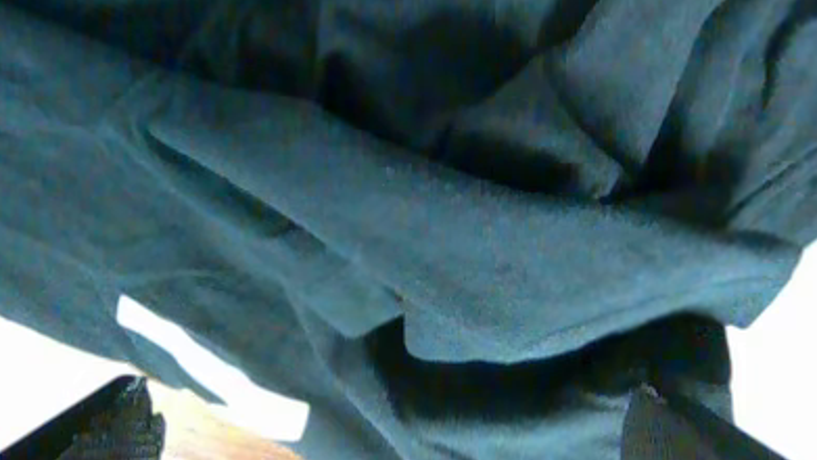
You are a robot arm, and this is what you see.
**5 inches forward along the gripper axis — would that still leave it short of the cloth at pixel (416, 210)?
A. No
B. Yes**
A. No

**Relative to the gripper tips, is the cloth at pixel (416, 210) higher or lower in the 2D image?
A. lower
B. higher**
B. higher

